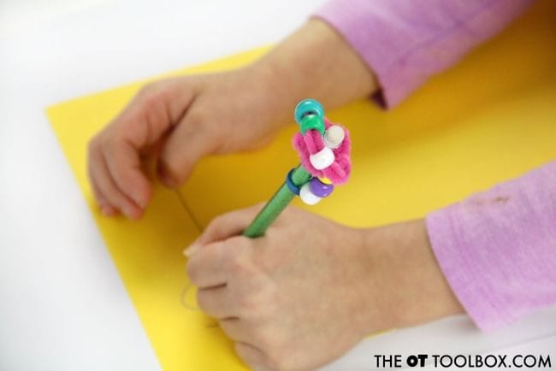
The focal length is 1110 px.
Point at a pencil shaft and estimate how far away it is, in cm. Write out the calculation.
Location: (276, 204)
Opposite edges: (249, 237), (305, 170)
Apparent span = √((305 − 249)² + (237 − 170)²) = 87 px
Actual span ≈ 4.4 cm
Depth = focal length × actual span / apparent span = 1110 × 4.4 / 87 = 56.1 cm
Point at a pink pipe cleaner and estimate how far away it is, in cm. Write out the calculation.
Location: (318, 144)
Opposite edges: (297, 133), (349, 173)
Apparent span = √((349 − 297)² + (173 − 133)²) = 66 px
Actual span ≈ 2.9 cm
Depth = focal length × actual span / apparent span = 1110 × 2.9 / 66 = 48.8 cm
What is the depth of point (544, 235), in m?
0.594
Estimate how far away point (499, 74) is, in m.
0.731
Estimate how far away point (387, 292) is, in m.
0.619
